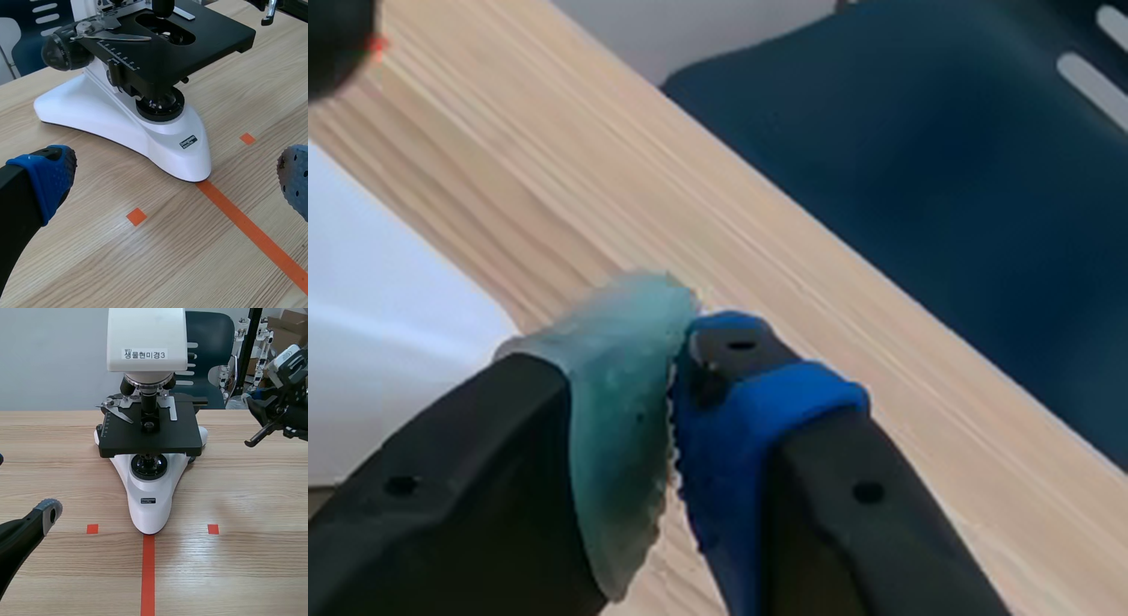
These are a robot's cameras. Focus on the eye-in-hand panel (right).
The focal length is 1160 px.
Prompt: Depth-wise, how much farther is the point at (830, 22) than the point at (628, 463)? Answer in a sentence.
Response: Depth difference is 90.7 cm.

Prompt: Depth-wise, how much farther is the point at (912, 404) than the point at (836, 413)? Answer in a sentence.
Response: Depth difference is 25.5 cm.

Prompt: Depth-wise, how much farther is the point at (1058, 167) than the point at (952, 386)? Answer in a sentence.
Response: Depth difference is 65.0 cm.

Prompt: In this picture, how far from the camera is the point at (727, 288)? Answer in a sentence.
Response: It's about 35.8 cm away.

